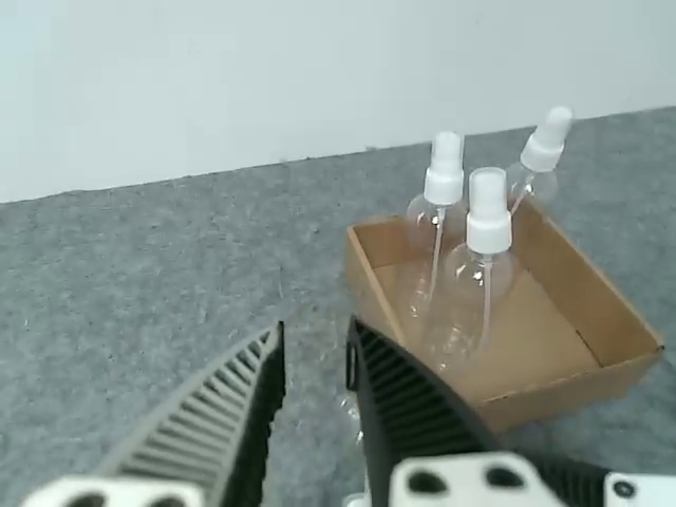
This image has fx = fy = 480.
Looking at this photo, would you say the box at (593, 306) is nearer to the camera than pixel (613, 207)? Return JSON.
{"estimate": true}
Looking at this photo, would you say pixel (270, 83) is nearer to the camera than pixel (155, 266)? Return JSON.
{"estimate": false}
Looking at this photo, would you say pixel (511, 342) is nearer to the camera than pixel (183, 222)? Return JSON.
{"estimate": true}
Looking at this photo, would you say pixel (180, 445) is nearer to the camera than pixel (210, 267)? Return JSON.
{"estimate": true}
What is the distance between pixel (180, 445) and the box at (593, 306), measured point to point? In millimetres, please. Return JSON.
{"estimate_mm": 296}
Length of the straight line joining pixel (210, 267) and pixel (183, 222)? In millimetres, please. Return JSON.
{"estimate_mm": 61}
